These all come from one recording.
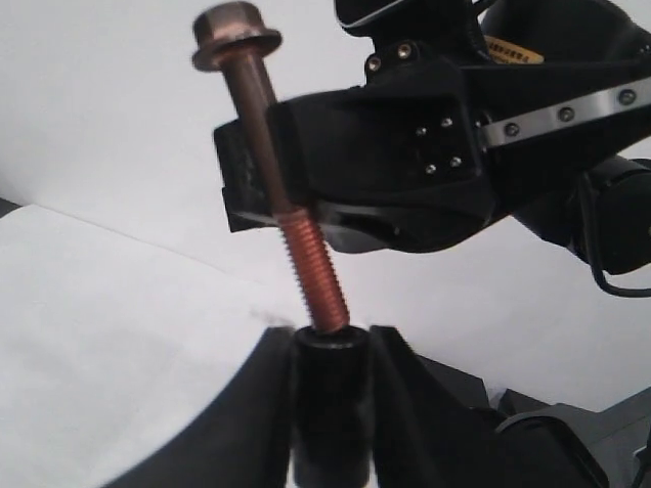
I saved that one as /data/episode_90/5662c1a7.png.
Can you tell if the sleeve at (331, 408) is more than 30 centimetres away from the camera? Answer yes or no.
no
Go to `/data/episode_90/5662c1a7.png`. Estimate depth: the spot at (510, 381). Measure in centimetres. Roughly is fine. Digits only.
71
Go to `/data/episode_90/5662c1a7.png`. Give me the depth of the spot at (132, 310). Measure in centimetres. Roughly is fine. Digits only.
60
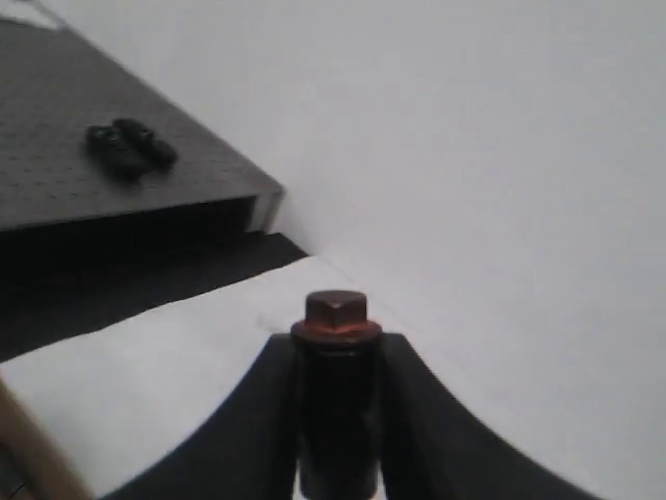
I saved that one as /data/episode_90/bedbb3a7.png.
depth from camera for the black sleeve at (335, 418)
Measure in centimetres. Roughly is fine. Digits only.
11
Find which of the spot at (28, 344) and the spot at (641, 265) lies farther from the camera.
spot at (641, 265)
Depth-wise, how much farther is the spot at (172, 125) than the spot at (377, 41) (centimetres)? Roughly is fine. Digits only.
18
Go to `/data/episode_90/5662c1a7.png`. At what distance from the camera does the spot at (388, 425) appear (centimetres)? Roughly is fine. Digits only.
9
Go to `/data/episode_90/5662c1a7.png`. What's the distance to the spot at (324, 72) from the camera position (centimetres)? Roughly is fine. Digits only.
58
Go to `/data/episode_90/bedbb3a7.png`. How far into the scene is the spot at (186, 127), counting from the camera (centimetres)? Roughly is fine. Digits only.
85
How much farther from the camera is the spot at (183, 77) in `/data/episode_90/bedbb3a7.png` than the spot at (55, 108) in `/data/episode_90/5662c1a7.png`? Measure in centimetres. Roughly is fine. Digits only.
21
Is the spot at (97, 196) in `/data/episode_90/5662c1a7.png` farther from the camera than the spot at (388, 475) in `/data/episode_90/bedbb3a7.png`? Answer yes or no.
yes
